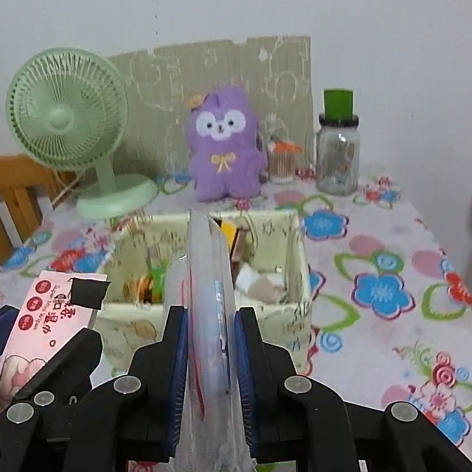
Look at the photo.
- The purple plush toy at column 227, row 160: how wide?
- Probably around 125mm.
- Depth to the purple plush toy at column 227, row 160, please.
- Roughly 601mm from the viewpoint.
- Tell me which of the green desk fan at column 67, row 105 and the box at column 127, row 326 sits nearer to the lens.
- The box is nearer the lens.
